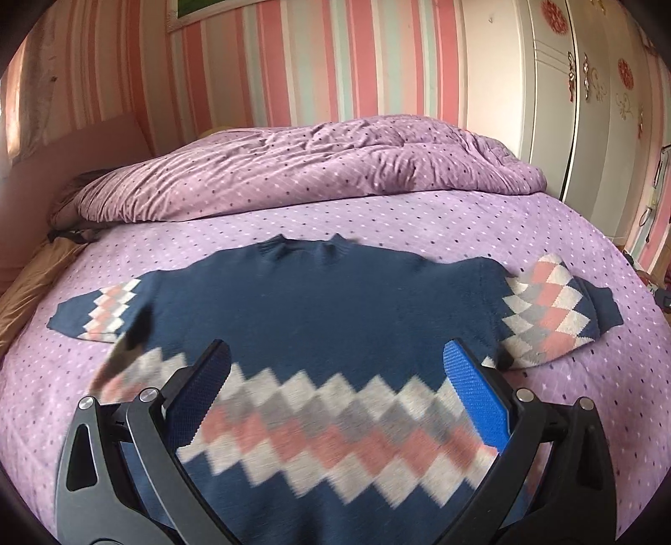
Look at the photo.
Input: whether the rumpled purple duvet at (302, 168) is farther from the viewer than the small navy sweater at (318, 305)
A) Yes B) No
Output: A)
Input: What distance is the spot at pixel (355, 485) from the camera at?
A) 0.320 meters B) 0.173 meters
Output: B)
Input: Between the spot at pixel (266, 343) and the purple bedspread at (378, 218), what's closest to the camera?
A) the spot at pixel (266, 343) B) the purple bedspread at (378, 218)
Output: A)
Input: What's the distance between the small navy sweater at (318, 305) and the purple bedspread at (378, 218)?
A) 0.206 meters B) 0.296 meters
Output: B)
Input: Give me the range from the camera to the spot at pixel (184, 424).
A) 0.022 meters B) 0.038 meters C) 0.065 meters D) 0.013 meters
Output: C)
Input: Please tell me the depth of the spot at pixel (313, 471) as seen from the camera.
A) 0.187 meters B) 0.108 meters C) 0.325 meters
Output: A)
